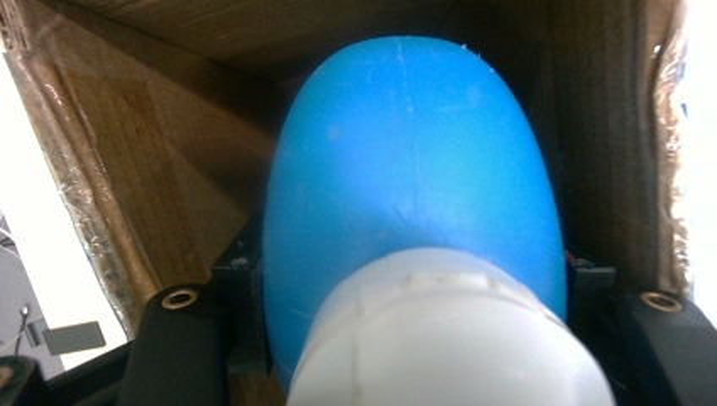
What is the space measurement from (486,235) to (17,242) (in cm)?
34.5

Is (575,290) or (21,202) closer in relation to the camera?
(575,290)

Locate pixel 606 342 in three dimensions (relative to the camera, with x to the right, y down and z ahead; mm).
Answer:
(49, 27, 72)

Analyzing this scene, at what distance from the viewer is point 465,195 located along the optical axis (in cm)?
6.9

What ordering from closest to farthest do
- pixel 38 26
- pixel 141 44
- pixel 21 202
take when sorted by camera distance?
pixel 38 26 → pixel 141 44 → pixel 21 202

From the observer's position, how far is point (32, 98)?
0.198 ft

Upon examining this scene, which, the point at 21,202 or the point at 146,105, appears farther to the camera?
the point at 21,202

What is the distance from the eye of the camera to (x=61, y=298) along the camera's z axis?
0.915 ft

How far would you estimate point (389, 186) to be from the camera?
6.8 centimetres

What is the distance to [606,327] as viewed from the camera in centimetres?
7.2

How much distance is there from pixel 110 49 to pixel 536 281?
101 millimetres

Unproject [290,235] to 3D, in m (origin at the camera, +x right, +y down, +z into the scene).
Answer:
(-0.014, 0.006, 0.074)

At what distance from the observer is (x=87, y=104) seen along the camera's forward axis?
0.071 m

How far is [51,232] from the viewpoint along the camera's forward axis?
0.266m

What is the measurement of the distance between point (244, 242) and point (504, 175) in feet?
0.190

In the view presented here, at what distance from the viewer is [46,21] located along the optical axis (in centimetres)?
6.4
